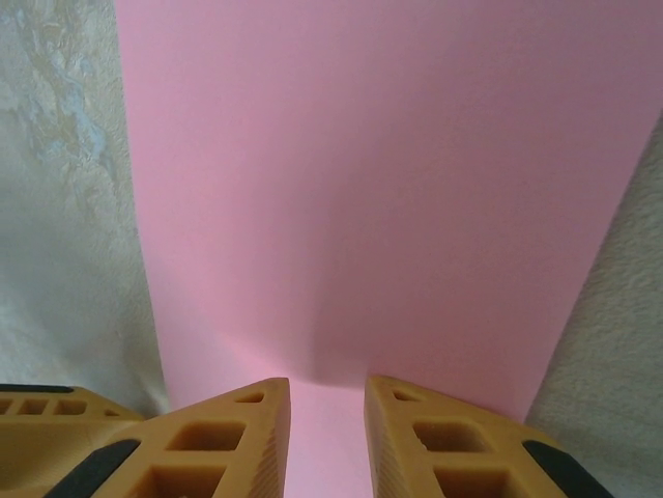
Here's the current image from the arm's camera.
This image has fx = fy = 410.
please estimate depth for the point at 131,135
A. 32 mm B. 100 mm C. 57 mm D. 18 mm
B
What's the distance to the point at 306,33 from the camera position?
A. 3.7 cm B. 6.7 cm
B
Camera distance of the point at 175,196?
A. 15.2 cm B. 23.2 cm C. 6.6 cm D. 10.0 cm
D
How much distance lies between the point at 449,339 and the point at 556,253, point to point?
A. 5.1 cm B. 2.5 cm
B
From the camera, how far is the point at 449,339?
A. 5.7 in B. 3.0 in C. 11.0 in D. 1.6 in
B
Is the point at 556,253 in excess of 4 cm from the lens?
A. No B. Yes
B
